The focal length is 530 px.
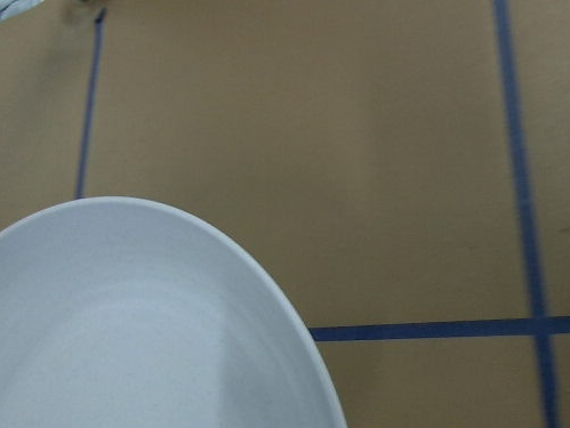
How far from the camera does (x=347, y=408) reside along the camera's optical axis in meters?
0.343

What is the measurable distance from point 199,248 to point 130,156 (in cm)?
34.0

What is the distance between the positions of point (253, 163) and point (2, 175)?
320 millimetres

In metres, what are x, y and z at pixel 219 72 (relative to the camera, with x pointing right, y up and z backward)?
(-0.058, 0.126, -0.481)

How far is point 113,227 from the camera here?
200mm

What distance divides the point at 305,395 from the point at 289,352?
1.5 centimetres

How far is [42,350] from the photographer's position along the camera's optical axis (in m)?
0.217

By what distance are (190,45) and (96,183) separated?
15.8 cm

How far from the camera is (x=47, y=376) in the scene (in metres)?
0.214

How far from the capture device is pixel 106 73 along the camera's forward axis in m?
0.553

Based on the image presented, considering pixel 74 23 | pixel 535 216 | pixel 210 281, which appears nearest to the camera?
pixel 210 281

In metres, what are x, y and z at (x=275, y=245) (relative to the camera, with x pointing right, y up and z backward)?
(-0.007, -0.024, -0.403)

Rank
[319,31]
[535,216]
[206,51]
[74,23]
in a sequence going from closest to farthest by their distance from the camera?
[535,216] → [319,31] → [206,51] → [74,23]

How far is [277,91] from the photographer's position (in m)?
0.444

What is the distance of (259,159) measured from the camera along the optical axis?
1.418ft

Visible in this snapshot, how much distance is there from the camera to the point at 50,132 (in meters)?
0.570

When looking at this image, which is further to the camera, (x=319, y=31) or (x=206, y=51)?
(x=206, y=51)

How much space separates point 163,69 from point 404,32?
23.5cm

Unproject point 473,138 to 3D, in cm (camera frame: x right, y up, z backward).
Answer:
(12.8, 5.1, -35.5)

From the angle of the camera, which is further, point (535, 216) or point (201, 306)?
point (535, 216)

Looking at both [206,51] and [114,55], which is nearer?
[206,51]

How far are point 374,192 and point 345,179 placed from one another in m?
0.025

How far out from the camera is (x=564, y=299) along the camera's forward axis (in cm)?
30.2
